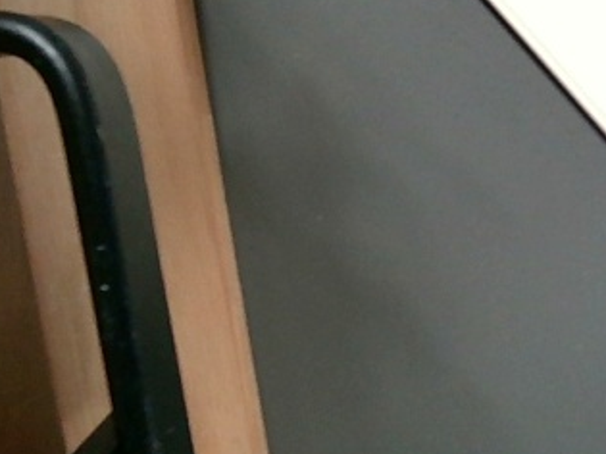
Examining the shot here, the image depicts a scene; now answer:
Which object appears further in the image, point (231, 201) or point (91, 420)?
point (231, 201)

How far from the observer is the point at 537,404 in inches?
15.70

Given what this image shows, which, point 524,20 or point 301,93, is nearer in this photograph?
point 524,20

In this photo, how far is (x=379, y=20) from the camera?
377mm

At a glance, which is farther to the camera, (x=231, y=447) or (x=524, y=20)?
(x=524, y=20)

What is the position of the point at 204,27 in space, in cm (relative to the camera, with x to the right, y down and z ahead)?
(-5.3, -10.8, 40.6)

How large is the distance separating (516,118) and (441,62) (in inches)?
1.91

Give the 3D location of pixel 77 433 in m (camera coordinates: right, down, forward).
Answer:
(-0.048, 0.045, 0.178)

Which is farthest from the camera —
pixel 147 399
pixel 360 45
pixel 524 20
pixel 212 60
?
pixel 212 60

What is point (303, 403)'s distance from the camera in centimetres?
44.0

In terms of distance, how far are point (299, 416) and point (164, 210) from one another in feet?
0.808

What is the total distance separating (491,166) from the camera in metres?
0.377

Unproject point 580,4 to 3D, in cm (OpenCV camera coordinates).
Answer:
(13.7, -11.0, 34.4)

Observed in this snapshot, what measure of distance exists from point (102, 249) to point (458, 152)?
0.280 meters

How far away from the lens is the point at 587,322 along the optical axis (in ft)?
1.248

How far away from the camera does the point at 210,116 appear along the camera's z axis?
0.413 m

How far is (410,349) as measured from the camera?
1.356 feet

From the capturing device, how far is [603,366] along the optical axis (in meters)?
0.383

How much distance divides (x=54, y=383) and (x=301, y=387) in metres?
0.278

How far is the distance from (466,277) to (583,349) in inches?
2.87

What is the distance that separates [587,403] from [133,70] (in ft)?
0.973

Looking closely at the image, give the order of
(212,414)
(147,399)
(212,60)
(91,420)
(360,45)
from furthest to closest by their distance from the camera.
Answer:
(212,60)
(360,45)
(212,414)
(91,420)
(147,399)

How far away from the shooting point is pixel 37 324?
168 mm
